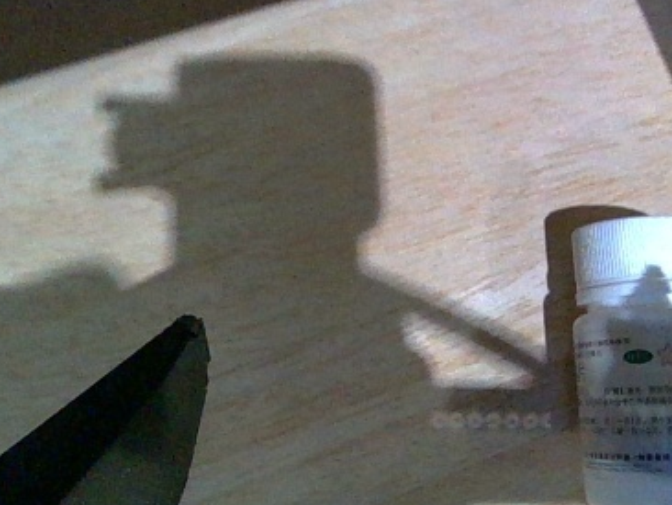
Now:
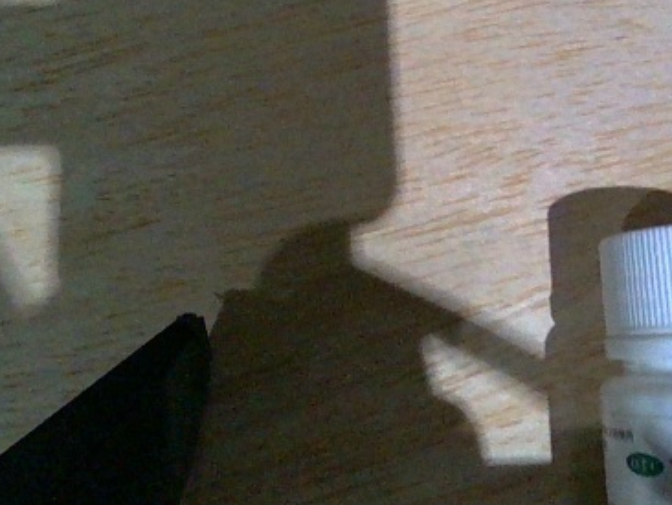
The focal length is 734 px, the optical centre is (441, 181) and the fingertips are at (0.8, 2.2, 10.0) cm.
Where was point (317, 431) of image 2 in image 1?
[350, 373]
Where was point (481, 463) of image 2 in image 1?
[453, 388]
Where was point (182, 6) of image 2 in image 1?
[252, 112]
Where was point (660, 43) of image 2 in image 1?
[561, 111]
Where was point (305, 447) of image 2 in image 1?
[342, 383]
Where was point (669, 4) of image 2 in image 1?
[566, 85]
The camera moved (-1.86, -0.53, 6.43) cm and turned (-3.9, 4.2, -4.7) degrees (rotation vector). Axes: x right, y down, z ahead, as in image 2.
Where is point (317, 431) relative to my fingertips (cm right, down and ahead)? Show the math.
Same point in image 1: (350, 373)
Lens distortion: small
Corrected for the turn = (350, 373) rotated by (3.9, -4.2, 4.7) degrees = (283, 312)
Parallax in y = 312 − 431 = -119 px
Pixels from centre = 312 − 181 = 131 px
Depth = (focal length × move down − pixels from centre × move ahead) ÷ parallax = (734 × (-0.53) − 131 × 6.43) ÷ (-119) = (-389.02 − 842.33) ÷ (-119) = -1231.35 ÷ (-119) = 10.3 cm
Right of the camera = (x − centre x) × depth ÷ focal length = (317 − 441) × 10.3 ÷ 734 = -1.7 cm
Down from the camera = (y − centre y) × depth ÷ focal length = (431 − 181) × 10.3 ÷ 734 = 3.5 cm
Offset = (right, down, depth) − fingertips = (-1.7, 3.5, 10.3) − (0.8, 2.2, 10.0) = (-2.5, 1.3, 0.3) cm
If I closed now, would that point be between the fingertips? maybe
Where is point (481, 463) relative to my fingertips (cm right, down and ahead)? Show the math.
Same point in image 1: (453, 388)
Lens distortion: small
Corrected for the turn = (453, 388) rotated by (3.9, -4.2, 4.7) degrees = (385, 334)
Parallax in y = 334 − 463 = -129 px
Pixels from centre = 334 − 181 = 153 px
Depth = (focal length × move down − pixels from centre × move ahead) ÷ parallax = (734 × (-0.53) − 153 × 6.43) ÷ (-129) = (-389.02 − 983.79) ÷ (-129) = -1372.81 ÷ (-129) = 10.6 cm
Right of the camera = (x − centre x) × depth ÷ focal length = (481 − 441) × 10.6 ÷ 734 = 0.6 cm
Down from the camera = (y − centre y) × depth ÷ focal length = (463 − 181) × 10.6 ÷ 734 = 4.1 cm
Offset = (right, down, depth) − fingertips = (0.6, 4.1, 10.6) − (0.8, 2.2, 10.0) = (-0.2, 1.9, 0.6) cm
If I closed now, would that point be between the fingertips? no
